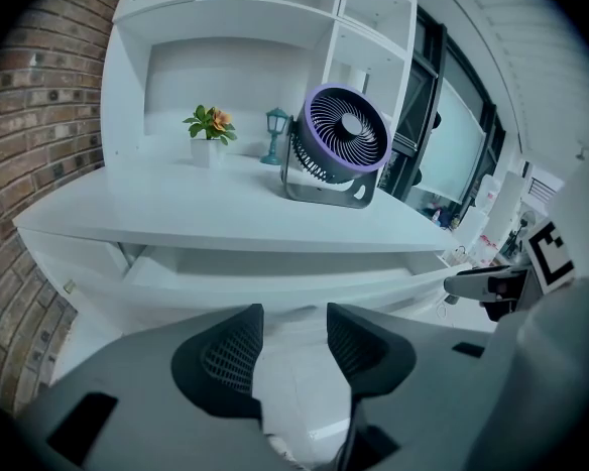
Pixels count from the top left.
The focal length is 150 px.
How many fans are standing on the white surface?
There is one fan on the white surface.
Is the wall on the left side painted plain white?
No, it's brick.
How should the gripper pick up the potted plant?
Grip it gently by the white pot, keeping clear of the leaves and flower.
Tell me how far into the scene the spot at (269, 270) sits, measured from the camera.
approx. 275 millimeters
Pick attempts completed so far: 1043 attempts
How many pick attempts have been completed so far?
1043 attempts
